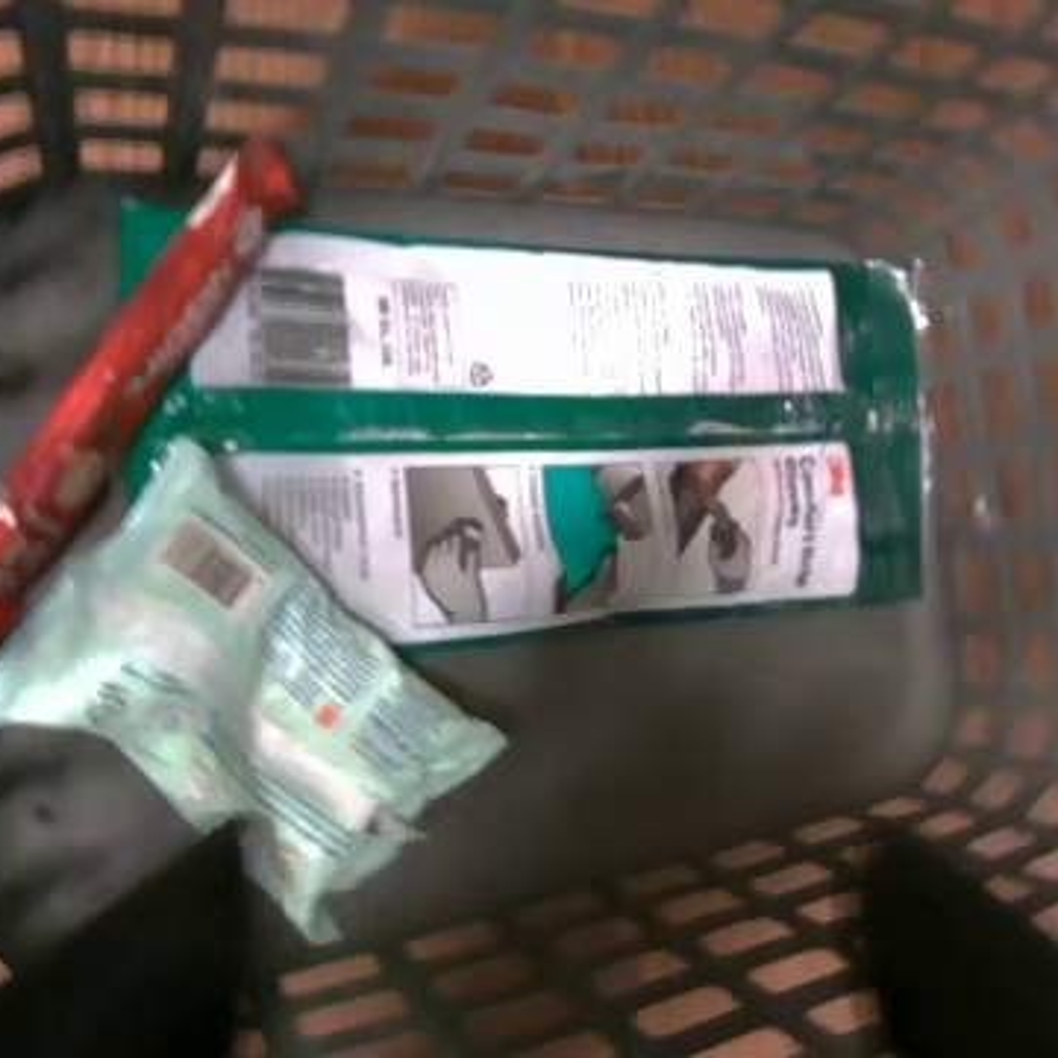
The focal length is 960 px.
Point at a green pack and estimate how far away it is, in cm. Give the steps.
Location: (553, 439)
Opposite edges: (516, 632), (542, 251)
Size in pixels = √((542 − 516)² + (632 − 251)²) = 382 px
Real size ≈ 13.2 cm
Distance from the camera = focal length × real size / size in pixels = 960 × 13.2 / 382 = 33.2 cm
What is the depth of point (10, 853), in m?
0.260
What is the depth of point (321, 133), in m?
0.260
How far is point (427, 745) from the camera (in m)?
0.299
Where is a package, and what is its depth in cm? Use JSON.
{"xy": [186, 650], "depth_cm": 25.6}
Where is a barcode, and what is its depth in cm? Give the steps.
Location: (298, 298)
Opposite edges: (301, 271), (301, 383)
Size in pixels = 383 − 271 = 112 px
Real size ≈ 3.5 cm
Distance from the camera = focal length × real size / size in pixels = 960 × 3.5 / 112 = 30.0 cm
